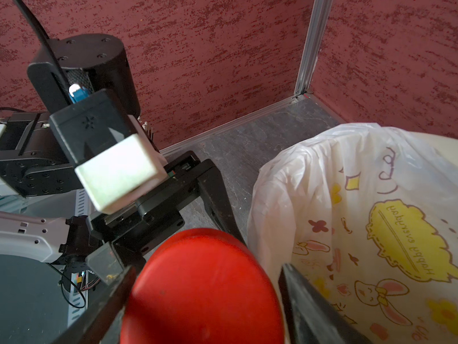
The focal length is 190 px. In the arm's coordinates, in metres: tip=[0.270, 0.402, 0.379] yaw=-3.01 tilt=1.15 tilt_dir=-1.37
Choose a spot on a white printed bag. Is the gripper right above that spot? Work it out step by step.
White printed bag: at (380, 223)
Where the gripper would land: (207, 278)
Gap right in the image ≈ 0.197 m
Gap up in the image ≈ 0.084 m
Image right, in the arm's axes = (cos(yaw), sin(yaw)) = (cos(-3.01), sin(-3.01)) = (-0.991, -0.131)
Image up, in the arm's axes = (-sin(yaw), cos(yaw)) = (0.131, -0.991)
Move = gap right · image right + gap up · image up = 0.197 · (-0.991, -0.131) + 0.084 · (0.131, -0.991) = (-0.184, -0.109) m
Goal = tip + move = (0.270, 0.402) + (-0.184, -0.109) = (0.086, 0.293) m
Length of the move = √((-0.184)² + (-0.109)²) = 0.214 m
Lined up (within 0.02 m)? 0.214 ≥ 0.02, so no
